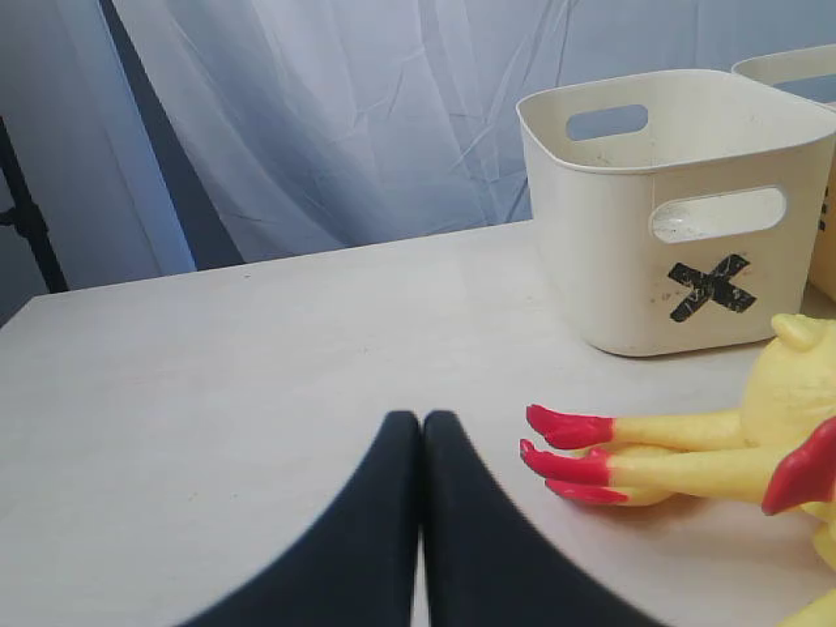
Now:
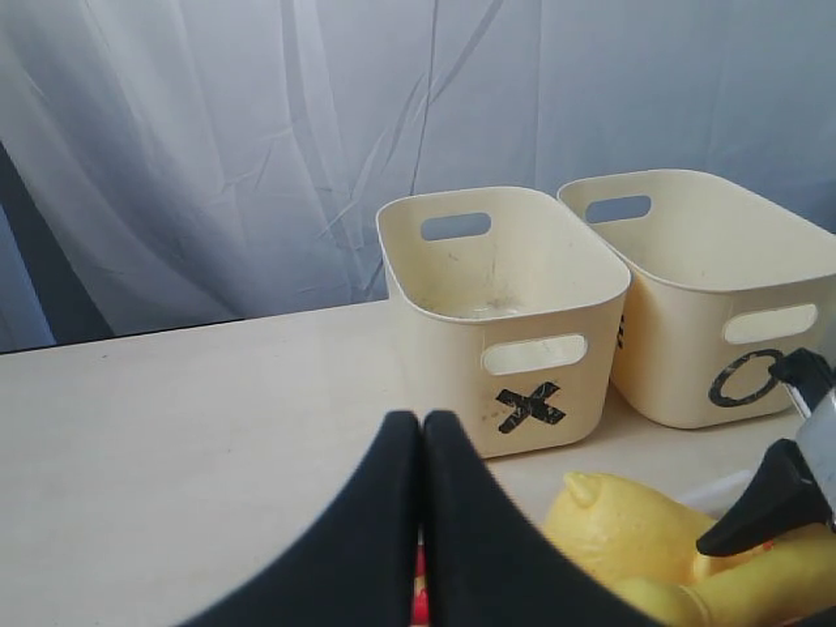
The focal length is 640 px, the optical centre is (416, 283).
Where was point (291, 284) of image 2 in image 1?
[425, 222]
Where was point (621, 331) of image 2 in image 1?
[825, 204]
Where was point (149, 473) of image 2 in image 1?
[288, 370]
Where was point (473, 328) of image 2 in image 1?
[640, 179]
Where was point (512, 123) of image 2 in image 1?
[668, 22]
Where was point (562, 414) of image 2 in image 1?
[751, 299]
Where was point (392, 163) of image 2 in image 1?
[530, 81]
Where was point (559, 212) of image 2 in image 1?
[736, 84]
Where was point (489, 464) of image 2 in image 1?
[658, 362]
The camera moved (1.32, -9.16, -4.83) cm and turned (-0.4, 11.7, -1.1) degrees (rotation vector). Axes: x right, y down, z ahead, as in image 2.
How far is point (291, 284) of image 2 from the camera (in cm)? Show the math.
Same point in image 1: (425, 222)
Lens distortion: small
Without the rotation = (425, 222) rotated by (0.4, -11.7, 1.1) degrees = (294, 215)
Parallax in y = 215 - 284 = -69 px
Pixels from centre = 215 - 283 = -68 px
Depth = (focal length * move down - pixels from centre * move ahead) / parallax = (640 * (-9.16) - (-68) * (-4.83)) / (-69) = (-5862.4 - 328.44) / (-69) = -6190.84 / (-69) = 89.7 cm
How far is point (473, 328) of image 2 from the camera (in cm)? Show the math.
Same point in image 1: (640, 179)
Lens distortion: small
Without the rotation = (640, 179) rotated by (0.4, -11.7, 1.1) degrees = (503, 182)
Parallax in y = 182 - 328 = -146 px
Pixels from centre = 182 - 283 = -101 px
Depth = (focal length * move down - pixels from centre * move ahead) / parallax = (640 * (-9.16) - (-101) * (-4.83)) / (-146) = (-5862.4 - 487.83) / (-146) = -6350.23 / (-146) = 43.5 cm
